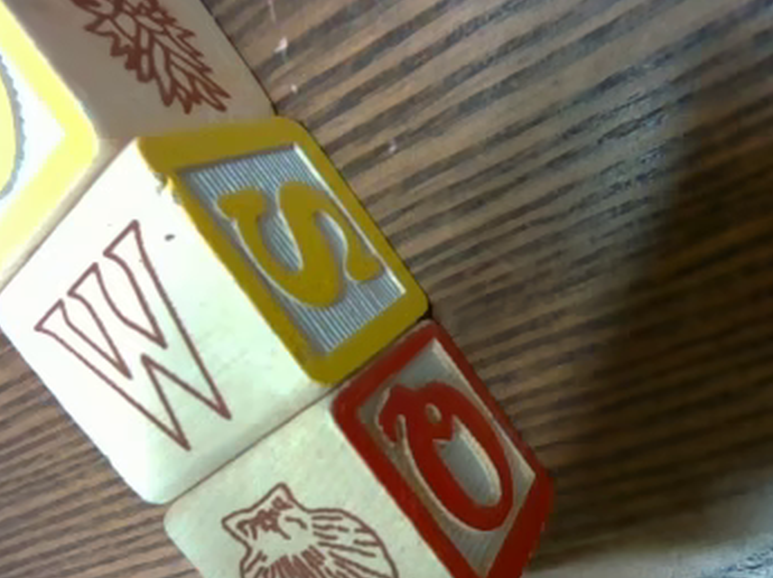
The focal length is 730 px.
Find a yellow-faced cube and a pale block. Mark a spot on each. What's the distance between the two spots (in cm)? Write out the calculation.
Yellow-faced cube: at (213, 287), depth ≈ 7.2 cm
Pale block: at (359, 534), depth ≈ 8.0 cm
Gap across the image ≈ 2.9 cm
Depth gap = 8.0 - 7.2 = 0.8 cm
Distance = √(gap across the image² + depth gap²) = √(2.9² + 0.8²) = 3.0 cm
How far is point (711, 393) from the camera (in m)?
0.09
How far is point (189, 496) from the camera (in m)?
0.09
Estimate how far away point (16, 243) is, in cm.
7.6
